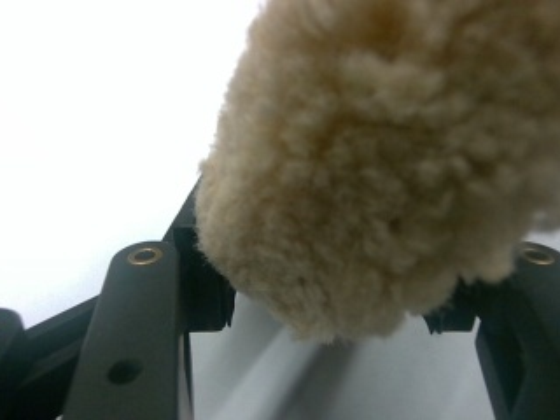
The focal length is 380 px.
the surface at (x=398, y=298) distance from the fleece located at (x=413, y=158): 2.9 centimetres
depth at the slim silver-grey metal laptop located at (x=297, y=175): not visible
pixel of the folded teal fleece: not in frame
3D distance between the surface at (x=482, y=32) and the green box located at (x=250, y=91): no green box visible
